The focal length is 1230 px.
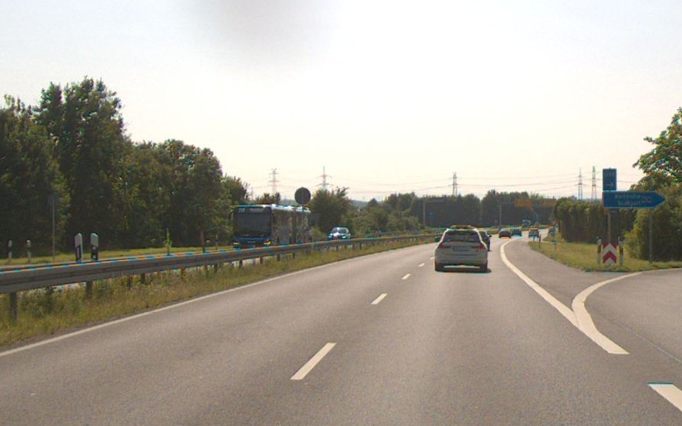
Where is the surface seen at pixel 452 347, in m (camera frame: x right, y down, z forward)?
(1.44, 1.66, 15.90)

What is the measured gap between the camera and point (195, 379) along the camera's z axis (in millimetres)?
12456

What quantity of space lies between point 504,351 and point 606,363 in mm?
1585

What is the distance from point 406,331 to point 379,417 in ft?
26.5

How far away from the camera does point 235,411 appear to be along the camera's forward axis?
10329 mm

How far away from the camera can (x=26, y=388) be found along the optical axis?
11.8 m

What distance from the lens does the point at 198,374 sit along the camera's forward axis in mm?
12867

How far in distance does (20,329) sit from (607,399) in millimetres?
10036

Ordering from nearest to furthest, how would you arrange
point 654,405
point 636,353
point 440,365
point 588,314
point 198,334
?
point 654,405 < point 440,365 < point 636,353 < point 198,334 < point 588,314

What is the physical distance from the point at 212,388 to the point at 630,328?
9.14m

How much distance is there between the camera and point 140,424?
9.69 metres

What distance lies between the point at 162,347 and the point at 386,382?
4.54m

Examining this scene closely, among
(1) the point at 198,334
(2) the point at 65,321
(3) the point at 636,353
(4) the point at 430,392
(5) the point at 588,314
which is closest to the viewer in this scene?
(4) the point at 430,392

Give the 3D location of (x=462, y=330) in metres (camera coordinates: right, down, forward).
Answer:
(1.82, 1.68, 18.41)

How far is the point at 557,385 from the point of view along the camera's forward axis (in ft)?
38.7

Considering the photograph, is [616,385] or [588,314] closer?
[616,385]

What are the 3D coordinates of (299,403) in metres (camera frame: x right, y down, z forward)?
(-0.35, 1.57, 10.71)

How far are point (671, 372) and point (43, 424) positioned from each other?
21.9 feet

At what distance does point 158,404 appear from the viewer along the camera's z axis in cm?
1079

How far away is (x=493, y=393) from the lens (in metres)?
11.4

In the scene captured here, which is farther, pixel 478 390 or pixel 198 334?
pixel 198 334

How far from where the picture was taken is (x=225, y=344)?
16253mm

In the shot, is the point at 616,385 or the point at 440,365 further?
the point at 440,365
